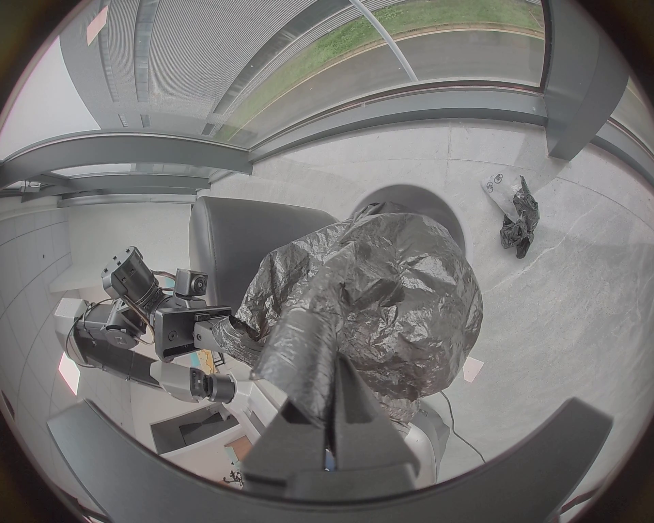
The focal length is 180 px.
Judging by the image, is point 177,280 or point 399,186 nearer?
point 177,280

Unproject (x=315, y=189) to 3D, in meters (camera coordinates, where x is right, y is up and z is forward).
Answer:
(-0.046, 0.303, 0.701)

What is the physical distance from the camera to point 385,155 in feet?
1.584

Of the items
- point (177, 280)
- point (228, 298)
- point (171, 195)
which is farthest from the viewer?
point (171, 195)

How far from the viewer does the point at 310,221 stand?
0.497m

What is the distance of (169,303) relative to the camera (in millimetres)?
171

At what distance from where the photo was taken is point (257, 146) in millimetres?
939

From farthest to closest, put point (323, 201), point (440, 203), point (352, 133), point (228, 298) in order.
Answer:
point (323, 201)
point (352, 133)
point (228, 298)
point (440, 203)

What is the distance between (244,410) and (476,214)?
2.610 ft

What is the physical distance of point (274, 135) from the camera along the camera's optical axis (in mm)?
792

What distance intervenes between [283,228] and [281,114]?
57.3 centimetres

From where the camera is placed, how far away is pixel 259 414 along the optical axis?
1.176 ft

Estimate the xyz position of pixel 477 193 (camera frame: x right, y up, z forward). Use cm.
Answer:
(36.7, 16.7, 33.4)

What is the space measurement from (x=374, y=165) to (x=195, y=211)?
52.4cm

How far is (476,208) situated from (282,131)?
0.875 metres

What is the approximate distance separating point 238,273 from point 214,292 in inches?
2.31

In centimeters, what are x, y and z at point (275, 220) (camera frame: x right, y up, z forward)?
(-12.4, 10.0, 40.9)

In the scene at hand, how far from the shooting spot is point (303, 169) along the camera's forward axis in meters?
0.739

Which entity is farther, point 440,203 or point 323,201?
point 323,201

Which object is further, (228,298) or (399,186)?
(228,298)

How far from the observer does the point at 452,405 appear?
391 mm

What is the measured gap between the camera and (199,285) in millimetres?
184

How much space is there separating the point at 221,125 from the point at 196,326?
968 mm
